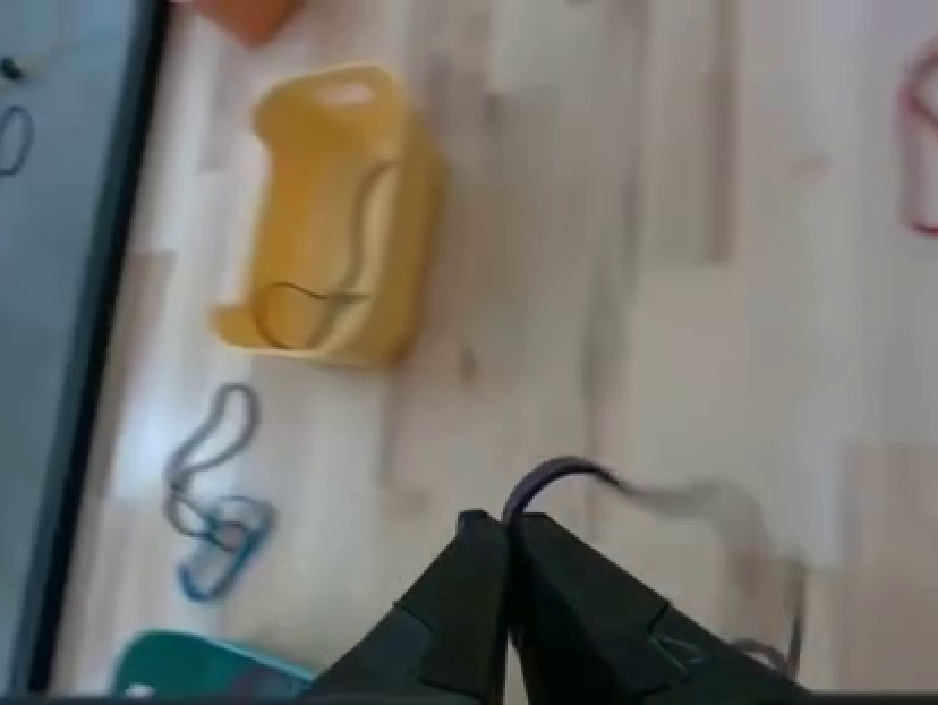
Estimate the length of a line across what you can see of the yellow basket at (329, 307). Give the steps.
Physical span: about 15.8 cm
Edges: (307, 359), (361, 67)
Span in pixels = sqrt((361 - 307)^2 + (359 - 67)^2) = 297 px
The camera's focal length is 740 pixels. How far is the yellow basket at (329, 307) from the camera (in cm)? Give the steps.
Distance = focal length * physical span / span in pixels = 740 * 15.8 / 297 = 39.4 cm
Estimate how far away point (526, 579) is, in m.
0.090
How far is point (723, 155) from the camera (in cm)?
34.3
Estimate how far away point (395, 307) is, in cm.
36.6
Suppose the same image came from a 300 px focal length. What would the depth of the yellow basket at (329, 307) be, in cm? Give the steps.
Distance = focal length * physical span / span in pixels = 300 * 15.8 / 297 = 16.0 cm
